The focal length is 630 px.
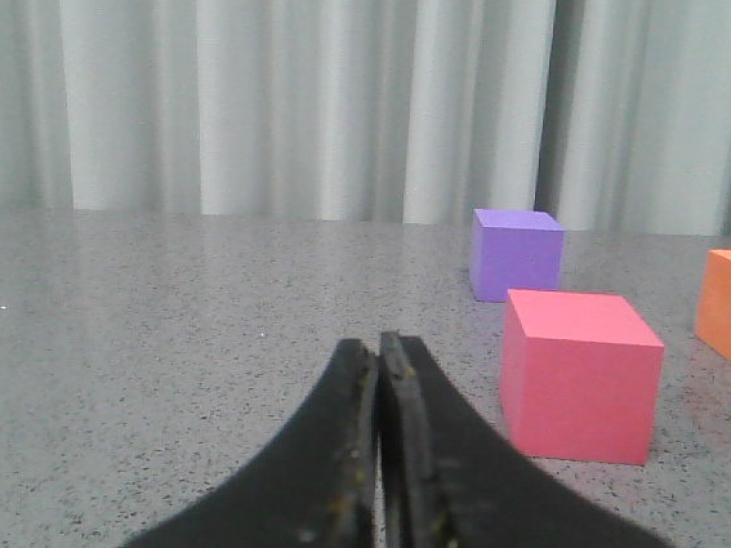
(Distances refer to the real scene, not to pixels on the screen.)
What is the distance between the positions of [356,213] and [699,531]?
1.745 ft

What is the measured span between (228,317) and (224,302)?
31 mm

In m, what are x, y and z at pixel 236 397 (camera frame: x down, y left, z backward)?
(0.066, 0.069, -0.346)

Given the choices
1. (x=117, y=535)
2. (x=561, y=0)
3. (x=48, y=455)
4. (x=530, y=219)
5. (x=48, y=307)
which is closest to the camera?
(x=117, y=535)

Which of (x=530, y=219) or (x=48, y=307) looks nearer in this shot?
(x=48, y=307)

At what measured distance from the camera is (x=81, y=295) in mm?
481

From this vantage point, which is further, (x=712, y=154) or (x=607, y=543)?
(x=712, y=154)

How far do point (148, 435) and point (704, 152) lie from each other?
0.64 meters

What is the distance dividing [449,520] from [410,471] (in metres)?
0.02

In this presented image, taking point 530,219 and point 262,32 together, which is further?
point 262,32

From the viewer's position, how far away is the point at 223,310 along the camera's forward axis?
1.513 feet

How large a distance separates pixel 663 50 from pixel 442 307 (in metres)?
0.42

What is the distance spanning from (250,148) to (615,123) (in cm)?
41.4

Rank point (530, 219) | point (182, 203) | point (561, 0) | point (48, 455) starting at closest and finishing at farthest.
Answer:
point (48, 455), point (530, 219), point (561, 0), point (182, 203)

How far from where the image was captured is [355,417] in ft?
0.30

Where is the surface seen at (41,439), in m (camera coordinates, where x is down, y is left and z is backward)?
(0.077, 0.152, -0.307)

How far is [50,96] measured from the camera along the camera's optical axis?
71.1 centimetres

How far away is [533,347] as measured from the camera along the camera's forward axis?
28.6 cm

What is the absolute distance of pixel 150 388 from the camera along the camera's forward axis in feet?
1.16

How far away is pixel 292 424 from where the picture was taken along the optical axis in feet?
0.29

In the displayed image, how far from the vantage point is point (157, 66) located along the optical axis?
71.8 centimetres

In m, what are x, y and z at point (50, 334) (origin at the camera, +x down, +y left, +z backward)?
(0.038, 0.201, -0.414)

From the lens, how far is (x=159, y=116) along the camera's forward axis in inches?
29.01
